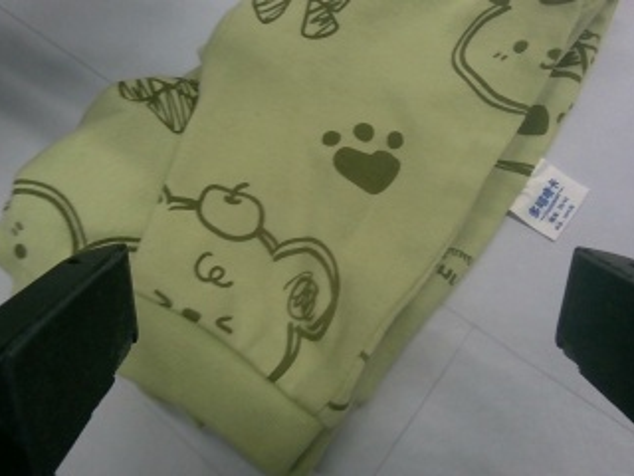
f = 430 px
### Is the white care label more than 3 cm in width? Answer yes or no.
No.

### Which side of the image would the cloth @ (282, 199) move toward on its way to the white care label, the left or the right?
Right.

